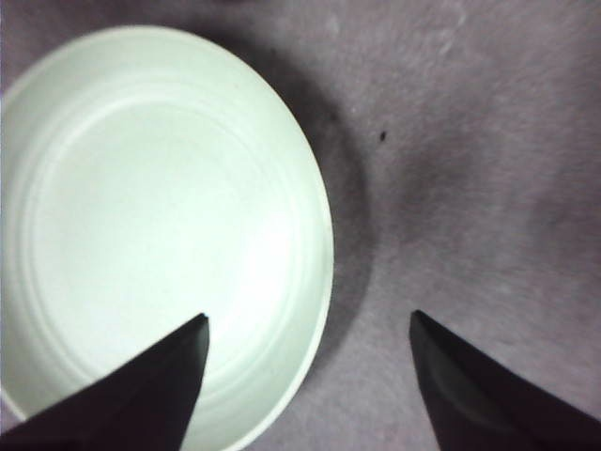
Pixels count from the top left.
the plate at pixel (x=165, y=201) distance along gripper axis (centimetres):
10
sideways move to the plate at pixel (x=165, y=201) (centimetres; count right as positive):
-7
